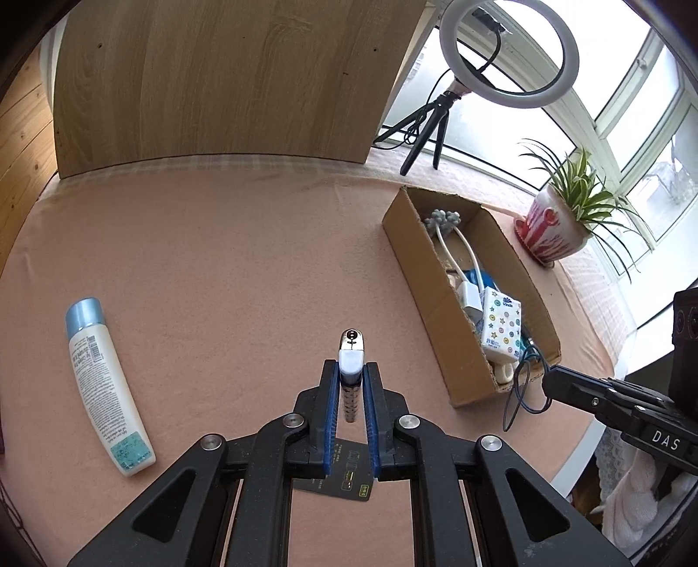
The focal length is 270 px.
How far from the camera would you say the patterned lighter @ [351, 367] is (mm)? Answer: 108 mm
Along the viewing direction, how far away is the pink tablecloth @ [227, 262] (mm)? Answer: 242 mm
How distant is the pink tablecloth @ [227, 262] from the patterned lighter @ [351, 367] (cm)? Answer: 19 cm
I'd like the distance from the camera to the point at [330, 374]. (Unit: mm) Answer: 104 mm
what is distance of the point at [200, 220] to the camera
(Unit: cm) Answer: 25 cm
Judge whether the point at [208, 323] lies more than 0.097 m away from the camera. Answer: yes
